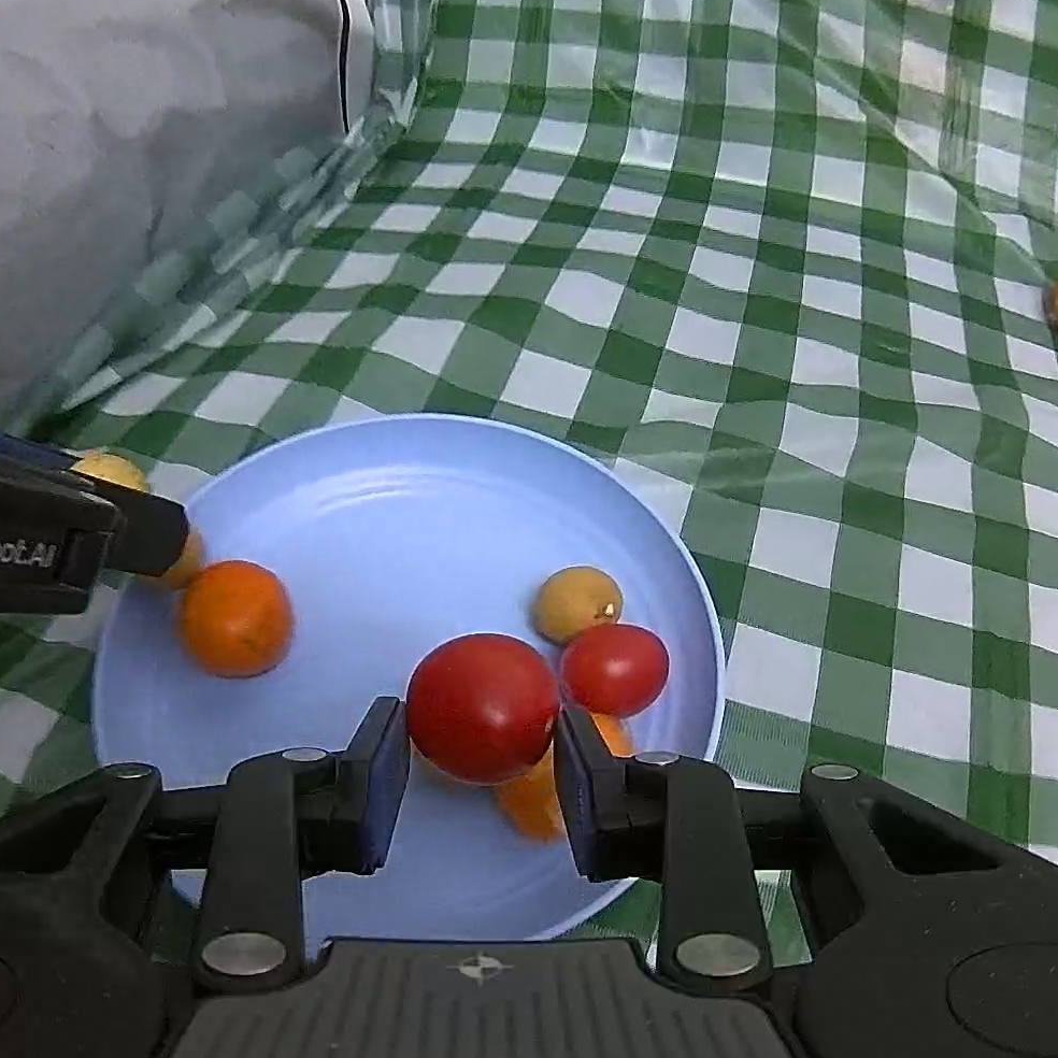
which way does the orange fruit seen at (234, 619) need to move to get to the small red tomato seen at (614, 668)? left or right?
right
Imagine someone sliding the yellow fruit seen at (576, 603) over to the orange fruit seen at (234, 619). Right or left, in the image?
left
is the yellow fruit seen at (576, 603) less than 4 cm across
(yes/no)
yes
